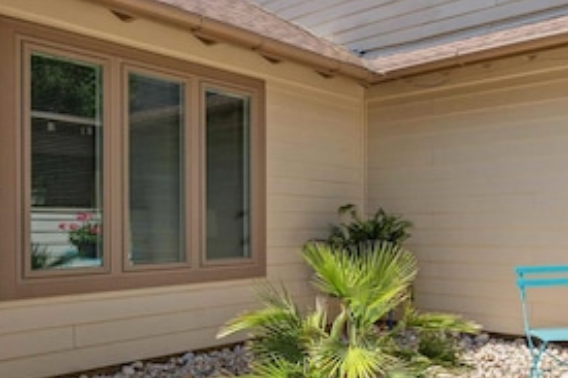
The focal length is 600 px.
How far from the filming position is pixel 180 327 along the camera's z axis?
5.21 m

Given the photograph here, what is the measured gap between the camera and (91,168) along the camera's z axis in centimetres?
486

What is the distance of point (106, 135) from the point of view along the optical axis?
493 cm

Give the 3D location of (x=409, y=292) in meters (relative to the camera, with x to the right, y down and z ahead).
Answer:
(1.40, 1.13, 6.41)

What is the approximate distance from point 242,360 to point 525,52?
3.59m

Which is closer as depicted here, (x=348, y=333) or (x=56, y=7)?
(x=348, y=333)

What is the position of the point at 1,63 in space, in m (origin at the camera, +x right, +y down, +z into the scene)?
(-1.80, -0.81, 4.50)

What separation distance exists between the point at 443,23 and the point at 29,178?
4314 millimetres

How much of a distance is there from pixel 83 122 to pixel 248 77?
159 centimetres

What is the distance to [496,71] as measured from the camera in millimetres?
5682

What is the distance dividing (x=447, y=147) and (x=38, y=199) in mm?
3712

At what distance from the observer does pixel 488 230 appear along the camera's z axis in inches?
224

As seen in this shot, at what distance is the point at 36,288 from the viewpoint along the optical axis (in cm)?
452

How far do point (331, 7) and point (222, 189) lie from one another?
3292mm

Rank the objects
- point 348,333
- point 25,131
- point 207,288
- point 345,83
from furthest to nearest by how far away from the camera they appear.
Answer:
point 345,83 → point 207,288 → point 25,131 → point 348,333

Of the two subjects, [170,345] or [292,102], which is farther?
[292,102]

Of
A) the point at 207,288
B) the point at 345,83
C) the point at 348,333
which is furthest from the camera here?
the point at 345,83

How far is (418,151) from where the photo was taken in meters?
6.37

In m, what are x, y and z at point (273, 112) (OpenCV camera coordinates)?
(-0.05, -0.72, 6.00)

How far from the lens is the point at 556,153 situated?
17.0 feet

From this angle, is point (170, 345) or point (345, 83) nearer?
point (170, 345)

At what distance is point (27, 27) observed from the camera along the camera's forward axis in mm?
4626

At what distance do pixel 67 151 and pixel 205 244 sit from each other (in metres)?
1.33
